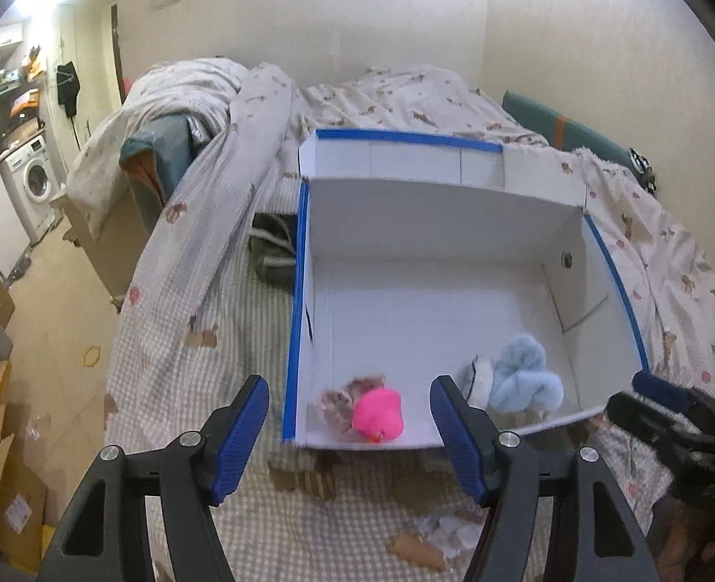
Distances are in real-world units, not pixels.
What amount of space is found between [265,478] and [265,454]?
2.3 centimetres

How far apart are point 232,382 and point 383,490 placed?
187mm

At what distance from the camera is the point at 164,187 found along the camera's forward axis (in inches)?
15.94

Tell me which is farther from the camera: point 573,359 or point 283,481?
point 573,359

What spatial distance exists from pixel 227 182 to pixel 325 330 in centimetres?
33.1

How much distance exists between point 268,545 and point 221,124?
749mm

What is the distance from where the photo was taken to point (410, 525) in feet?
0.632

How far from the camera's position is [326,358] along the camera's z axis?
0.303 meters

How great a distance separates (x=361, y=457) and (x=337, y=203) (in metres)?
0.245

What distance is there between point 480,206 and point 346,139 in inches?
10.86

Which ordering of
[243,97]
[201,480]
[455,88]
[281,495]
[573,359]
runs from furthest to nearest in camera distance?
[455,88], [243,97], [573,359], [281,495], [201,480]

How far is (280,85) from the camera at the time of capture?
914 millimetres

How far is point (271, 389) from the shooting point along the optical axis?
0.289 meters

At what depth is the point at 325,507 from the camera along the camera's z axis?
202 millimetres

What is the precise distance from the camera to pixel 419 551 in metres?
0.163

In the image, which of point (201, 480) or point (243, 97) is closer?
point (201, 480)

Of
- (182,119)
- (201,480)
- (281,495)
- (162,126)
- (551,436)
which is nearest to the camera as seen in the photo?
(201,480)

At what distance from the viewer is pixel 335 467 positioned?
9.20 inches

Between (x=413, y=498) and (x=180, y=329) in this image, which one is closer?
(x=413, y=498)

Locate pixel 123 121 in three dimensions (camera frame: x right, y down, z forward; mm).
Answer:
(-532, -398, 445)

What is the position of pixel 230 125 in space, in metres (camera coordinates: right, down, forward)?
(-0.281, -0.374, 0.555)

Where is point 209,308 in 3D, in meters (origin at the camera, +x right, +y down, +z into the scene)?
(-0.187, 0.021, 0.345)

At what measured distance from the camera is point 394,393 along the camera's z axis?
251 millimetres
